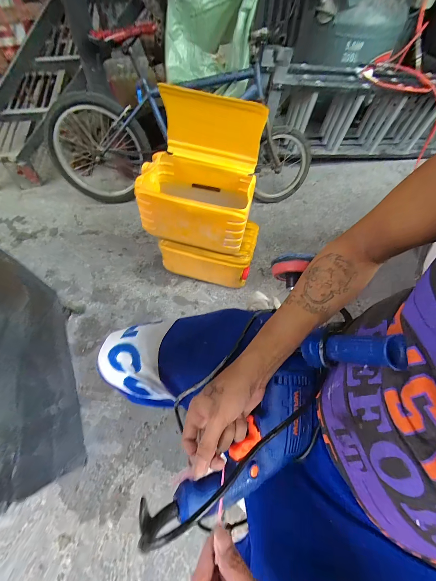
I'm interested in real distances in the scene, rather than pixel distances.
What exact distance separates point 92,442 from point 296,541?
75.6cm

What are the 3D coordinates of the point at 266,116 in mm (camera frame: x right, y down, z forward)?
(159, -564, 802)

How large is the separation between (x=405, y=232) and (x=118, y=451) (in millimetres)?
980

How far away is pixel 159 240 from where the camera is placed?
1.028m

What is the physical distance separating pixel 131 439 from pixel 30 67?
203.9 cm

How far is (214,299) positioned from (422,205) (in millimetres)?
943

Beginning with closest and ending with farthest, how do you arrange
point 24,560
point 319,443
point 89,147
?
point 319,443 → point 24,560 → point 89,147

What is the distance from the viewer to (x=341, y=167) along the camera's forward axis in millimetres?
1592

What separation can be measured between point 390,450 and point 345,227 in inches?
53.41

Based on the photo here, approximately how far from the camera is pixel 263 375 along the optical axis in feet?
1.025

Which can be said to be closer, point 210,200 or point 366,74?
point 210,200

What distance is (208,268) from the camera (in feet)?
3.493

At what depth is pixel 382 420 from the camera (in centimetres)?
24.8

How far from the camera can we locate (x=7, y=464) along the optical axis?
181 mm

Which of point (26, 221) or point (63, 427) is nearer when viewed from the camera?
point (63, 427)

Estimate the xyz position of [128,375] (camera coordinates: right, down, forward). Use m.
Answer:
(-0.156, 0.148, 0.428)

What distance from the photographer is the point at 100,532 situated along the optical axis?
0.719 m

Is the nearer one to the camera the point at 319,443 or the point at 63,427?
the point at 63,427

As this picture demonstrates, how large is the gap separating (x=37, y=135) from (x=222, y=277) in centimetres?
131.1

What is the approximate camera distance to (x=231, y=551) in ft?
0.812

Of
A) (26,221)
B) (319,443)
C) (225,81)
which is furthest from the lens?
(26,221)

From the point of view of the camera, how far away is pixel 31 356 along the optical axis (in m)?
0.244

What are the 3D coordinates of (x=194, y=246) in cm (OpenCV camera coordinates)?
(-9.6, -17.6, 100.0)
